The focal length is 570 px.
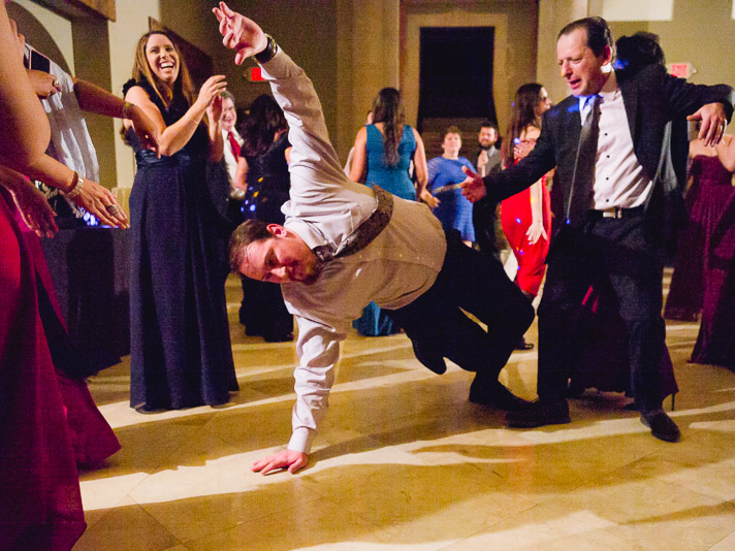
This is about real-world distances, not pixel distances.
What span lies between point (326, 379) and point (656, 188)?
4.17 ft

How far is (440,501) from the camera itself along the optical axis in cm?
161

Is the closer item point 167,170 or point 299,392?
point 299,392

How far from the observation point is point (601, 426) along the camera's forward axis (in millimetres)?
2168

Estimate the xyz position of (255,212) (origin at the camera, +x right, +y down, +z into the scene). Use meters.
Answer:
(-0.68, -0.39, 3.45)

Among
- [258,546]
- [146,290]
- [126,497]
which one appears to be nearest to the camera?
[258,546]

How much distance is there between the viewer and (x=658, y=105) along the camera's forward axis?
191 cm

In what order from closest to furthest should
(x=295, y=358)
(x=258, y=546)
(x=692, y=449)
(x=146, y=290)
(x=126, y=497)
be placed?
(x=258, y=546)
(x=126, y=497)
(x=692, y=449)
(x=146, y=290)
(x=295, y=358)

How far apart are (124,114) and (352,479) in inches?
51.2

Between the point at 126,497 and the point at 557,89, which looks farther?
the point at 557,89

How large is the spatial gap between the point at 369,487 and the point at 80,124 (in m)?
1.39

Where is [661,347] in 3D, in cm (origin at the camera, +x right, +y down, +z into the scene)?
(106, 26, 208)

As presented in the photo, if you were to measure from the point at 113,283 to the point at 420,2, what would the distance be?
6.51 metres

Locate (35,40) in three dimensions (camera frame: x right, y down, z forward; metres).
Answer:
(-2.31, -1.64, 3.92)

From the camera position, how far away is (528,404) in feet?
7.43

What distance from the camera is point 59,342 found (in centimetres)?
139

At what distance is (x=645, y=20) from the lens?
6.79 meters

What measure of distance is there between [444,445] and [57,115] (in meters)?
1.61

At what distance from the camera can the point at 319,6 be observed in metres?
7.55

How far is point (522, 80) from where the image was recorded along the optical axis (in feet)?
26.0

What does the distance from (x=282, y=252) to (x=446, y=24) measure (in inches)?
286

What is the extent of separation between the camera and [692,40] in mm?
6332

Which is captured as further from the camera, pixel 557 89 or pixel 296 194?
pixel 557 89
